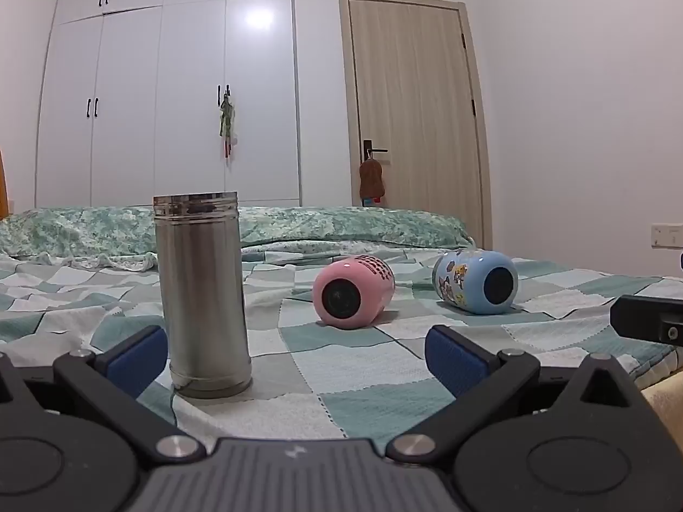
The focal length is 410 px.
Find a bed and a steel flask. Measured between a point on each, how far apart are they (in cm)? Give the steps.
Bed: at (354, 404), depth ≈ 24.0 cm
Steel flask: at (203, 296), depth ≈ 26.9 cm
Difference across the image ≈ 12.0 cm
Depth difference = 26.9 - 24.0 = 2.9 cm
Distance = √(difference across the image² + depth difference²) = √(12.0² + 2.9²) = 12.3 cm
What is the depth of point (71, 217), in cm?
125.6
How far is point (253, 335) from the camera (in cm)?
42.7
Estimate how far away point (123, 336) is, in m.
0.375
